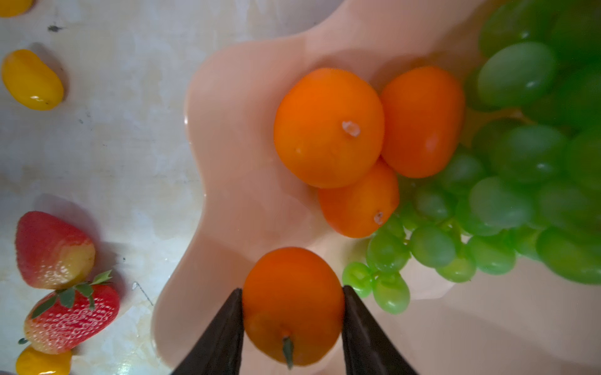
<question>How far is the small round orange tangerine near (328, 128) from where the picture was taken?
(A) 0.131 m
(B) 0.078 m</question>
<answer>(B)</answer>
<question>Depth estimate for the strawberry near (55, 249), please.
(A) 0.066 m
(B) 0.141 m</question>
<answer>(B)</answer>
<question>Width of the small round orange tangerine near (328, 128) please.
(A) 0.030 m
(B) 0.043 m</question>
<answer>(B)</answer>
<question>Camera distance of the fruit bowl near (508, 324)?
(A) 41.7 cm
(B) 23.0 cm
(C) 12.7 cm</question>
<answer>(C)</answer>
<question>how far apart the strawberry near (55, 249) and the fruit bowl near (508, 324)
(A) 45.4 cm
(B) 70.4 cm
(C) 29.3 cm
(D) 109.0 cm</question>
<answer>(C)</answer>
